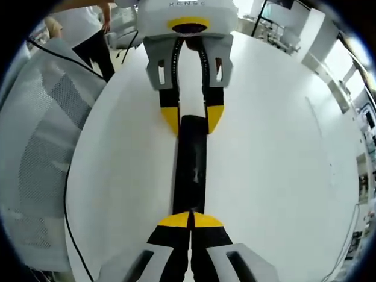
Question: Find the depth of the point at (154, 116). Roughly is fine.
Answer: 195 mm.

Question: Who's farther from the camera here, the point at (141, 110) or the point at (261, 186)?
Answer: The point at (141, 110).

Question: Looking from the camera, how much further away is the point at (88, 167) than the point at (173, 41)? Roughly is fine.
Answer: 56 mm.

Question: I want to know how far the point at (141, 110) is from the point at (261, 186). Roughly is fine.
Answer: 223 mm.

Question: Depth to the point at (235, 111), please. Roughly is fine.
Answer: 206 mm.

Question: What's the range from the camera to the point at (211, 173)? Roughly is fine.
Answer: 162 mm.

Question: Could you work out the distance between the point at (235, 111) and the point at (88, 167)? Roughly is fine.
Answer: 264 mm.

